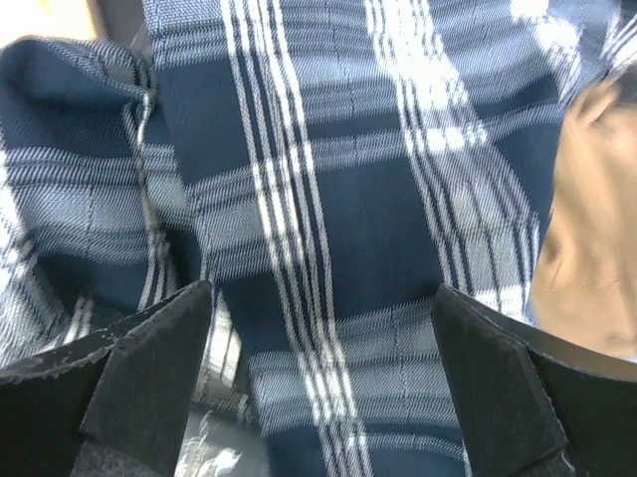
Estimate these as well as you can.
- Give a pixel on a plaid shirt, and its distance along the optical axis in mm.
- (328,199), 147 mm
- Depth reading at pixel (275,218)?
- It's roughly 144 mm from the lens.
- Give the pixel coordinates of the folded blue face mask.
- This image doesn't seem to have a folded blue face mask in it.
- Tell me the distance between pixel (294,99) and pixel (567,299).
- About 184 mm apart.
